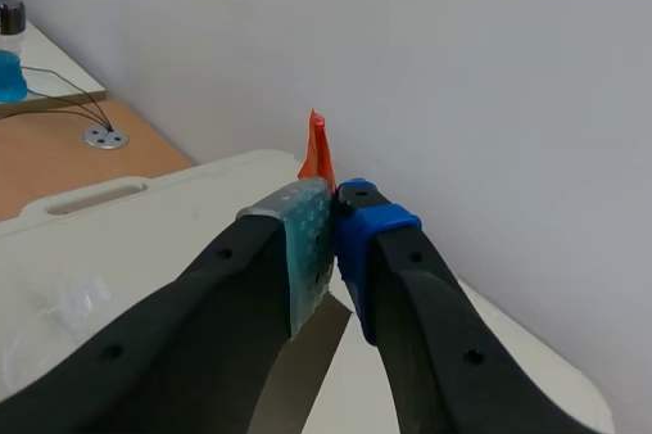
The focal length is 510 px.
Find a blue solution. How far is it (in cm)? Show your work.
Position in the image: (4, 84)
Edge pixels: (3, 52), (3, 102)
Size in the image = 102 - 52 = 50 px
Real size ≈ 8.9 cm
Depth = focal length · real size / size in the image = 510 · 8.9 / 50 = 90.8 cm
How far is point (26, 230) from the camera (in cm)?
45.6
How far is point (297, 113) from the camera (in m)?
0.79
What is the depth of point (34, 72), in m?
0.99
